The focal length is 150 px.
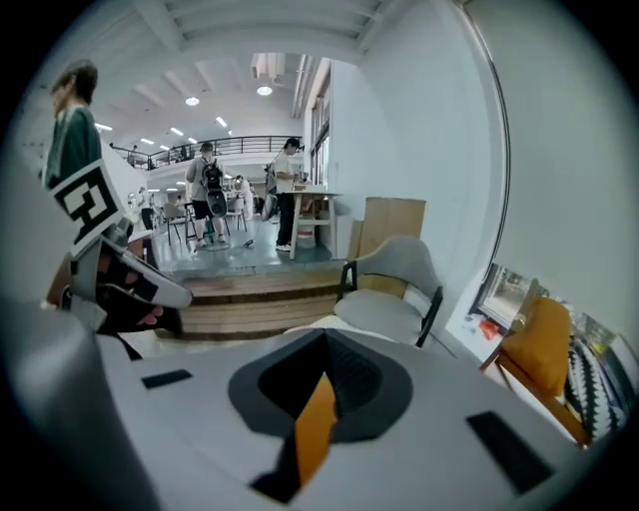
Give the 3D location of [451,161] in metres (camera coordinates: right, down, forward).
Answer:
(0.603, -0.455, 0.523)

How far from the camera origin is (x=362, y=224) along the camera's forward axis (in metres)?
1.39

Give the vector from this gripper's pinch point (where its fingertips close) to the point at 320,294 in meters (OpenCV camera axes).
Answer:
(-0.033, 0.305, 1.268)

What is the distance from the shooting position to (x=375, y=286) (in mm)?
1205

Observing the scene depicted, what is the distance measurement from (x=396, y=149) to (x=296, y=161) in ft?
19.06

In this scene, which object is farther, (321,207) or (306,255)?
(321,207)

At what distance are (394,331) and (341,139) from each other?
2209 mm

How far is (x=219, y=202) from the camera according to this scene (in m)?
2.08

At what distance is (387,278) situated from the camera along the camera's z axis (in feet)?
3.51

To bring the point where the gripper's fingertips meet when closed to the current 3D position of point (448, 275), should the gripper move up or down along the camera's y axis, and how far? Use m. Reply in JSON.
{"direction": "down", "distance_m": 0.044}

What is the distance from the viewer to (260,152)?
5.26 m

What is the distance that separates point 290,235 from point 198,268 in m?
1.20

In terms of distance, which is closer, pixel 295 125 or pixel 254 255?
pixel 254 255

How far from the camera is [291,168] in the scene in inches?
70.79

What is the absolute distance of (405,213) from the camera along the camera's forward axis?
34.36 inches

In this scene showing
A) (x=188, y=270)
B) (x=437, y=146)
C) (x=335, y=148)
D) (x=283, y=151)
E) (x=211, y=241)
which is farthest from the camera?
(x=211, y=241)

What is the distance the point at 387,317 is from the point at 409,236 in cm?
51.5

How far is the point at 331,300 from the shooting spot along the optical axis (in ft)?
4.33

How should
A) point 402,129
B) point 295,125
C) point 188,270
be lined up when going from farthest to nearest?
point 295,125 > point 188,270 > point 402,129

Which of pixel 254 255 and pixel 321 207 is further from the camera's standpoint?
pixel 321 207

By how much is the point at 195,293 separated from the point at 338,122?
8.884 ft

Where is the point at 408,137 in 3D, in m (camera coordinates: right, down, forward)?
(0.527, -0.754, 0.737)

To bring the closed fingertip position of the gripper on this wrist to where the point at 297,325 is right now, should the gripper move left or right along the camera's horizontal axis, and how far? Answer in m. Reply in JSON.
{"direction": "left", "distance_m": 0.197}

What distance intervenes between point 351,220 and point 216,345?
5.485 ft

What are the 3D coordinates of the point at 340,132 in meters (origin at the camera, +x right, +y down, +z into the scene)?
(0.212, -1.692, 1.714)

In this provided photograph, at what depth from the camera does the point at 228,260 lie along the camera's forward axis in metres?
1.60

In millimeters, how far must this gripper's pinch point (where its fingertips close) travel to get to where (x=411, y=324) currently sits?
697
